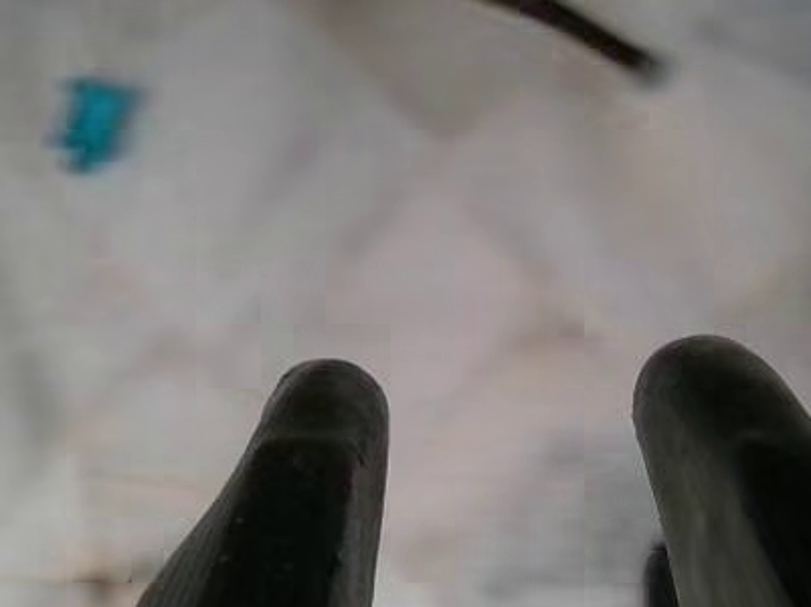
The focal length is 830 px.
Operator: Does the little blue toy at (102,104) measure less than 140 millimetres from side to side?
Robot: Yes
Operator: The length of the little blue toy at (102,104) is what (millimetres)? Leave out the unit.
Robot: 92
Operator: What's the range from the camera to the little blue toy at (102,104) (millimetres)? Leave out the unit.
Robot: 792
